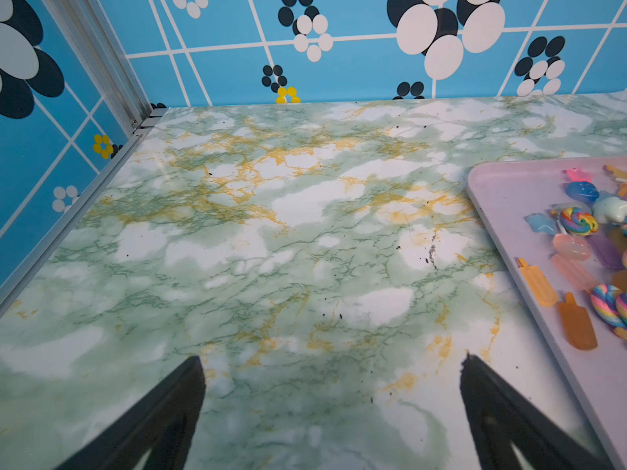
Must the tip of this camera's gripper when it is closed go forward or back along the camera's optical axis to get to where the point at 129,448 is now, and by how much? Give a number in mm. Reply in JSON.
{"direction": "back", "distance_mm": 24}

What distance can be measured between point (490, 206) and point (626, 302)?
10.6cm

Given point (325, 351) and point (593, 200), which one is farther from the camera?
point (593, 200)

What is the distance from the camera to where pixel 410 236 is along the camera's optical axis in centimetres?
22.2

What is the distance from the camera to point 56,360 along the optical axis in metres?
0.18

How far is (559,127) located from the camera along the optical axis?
0.31 metres

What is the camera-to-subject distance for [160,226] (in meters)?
0.25

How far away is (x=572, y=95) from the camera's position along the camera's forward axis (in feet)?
1.17

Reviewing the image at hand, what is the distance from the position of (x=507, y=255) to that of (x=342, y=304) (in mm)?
129

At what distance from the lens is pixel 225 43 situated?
1.194 feet

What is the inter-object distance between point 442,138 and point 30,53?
455mm

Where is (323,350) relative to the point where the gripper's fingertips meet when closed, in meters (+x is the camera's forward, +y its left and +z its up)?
(0.076, -0.002, -0.024)

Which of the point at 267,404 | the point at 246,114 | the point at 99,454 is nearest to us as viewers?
the point at 99,454

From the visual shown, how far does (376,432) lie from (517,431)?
0.346ft

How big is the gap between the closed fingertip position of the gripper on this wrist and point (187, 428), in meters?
0.05

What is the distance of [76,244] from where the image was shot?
0.24 metres

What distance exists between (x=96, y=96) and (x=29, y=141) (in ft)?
0.36

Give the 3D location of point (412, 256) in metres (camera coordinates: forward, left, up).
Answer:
(0.211, -0.081, -0.016)

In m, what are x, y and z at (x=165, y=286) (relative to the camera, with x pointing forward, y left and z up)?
(0.210, 0.113, -0.036)

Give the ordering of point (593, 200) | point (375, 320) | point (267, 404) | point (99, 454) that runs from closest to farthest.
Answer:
point (99, 454) → point (267, 404) → point (375, 320) → point (593, 200)

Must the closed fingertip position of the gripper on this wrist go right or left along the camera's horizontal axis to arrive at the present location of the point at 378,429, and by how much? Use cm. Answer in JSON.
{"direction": "right", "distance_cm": 3.1}

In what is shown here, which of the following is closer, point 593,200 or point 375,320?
point 375,320

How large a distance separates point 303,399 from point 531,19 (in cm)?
51.0

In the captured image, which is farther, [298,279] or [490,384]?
[298,279]

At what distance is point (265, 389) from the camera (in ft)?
0.54

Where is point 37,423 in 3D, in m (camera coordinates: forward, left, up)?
(0.162, 0.155, -0.099)

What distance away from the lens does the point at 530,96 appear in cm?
35.9
